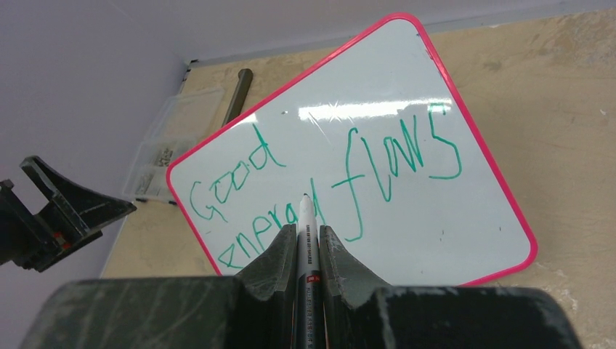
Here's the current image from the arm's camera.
Operator: Quick one: depth of the point at (65, 16)? Use a full sentence.
Robot: The photo places the point at (65, 16) at a depth of 25.2 inches.
Operator: Which is closest to the camera between the point at (455, 278) and the point at (59, 107)? Use a full sentence.
Robot: Between the point at (59, 107) and the point at (455, 278), the nearer to the camera turns out to be the point at (455, 278).
Operator: Distance, the point at (59, 107) to the point at (75, 57)? Use a full sentence.
Robot: Going straight from the point at (59, 107) to the point at (75, 57) covers 4.4 inches.
Operator: How far from the camera would you say the point at (75, 57) is? Use a full sentence.
Robot: From the lens, the point at (75, 57) is about 26.1 inches away.
Operator: How far is the point at (450, 250) from me, looking through this camera? Use a full sentence.
Robot: The point at (450, 250) appears at a camera distance of 12.7 inches.
